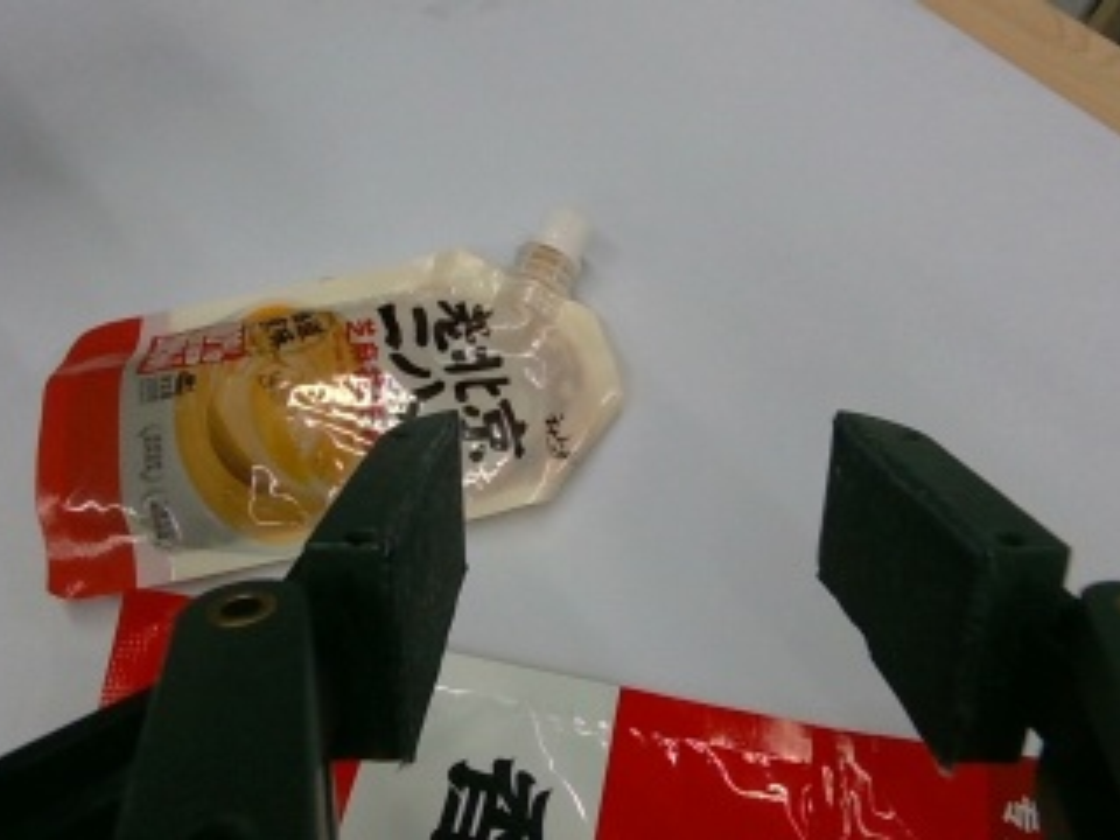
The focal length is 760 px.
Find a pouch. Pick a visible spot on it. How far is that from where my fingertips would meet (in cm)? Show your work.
Where the fingertips would meet: pixel (639, 463), depth ≈ 11.2 cm
Pouch: pixel (313, 411), depth ≈ 21.2 cm
Ahead = object depth - fingertip depth = 21.2 - 11.2 = 10.0 cm
Right of the fingertips ≈ -8.3 cm
Down from the fingertips ≈ -0.9 cm
Distance = √(ahead² + right² + down²) = √(10.0² + (-8.3)² + (-0.9)²) = 13.0 cm
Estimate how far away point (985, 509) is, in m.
0.076
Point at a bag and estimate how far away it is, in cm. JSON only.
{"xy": [680, 771], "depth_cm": 18.4}
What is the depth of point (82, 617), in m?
0.199
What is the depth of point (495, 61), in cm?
31.5
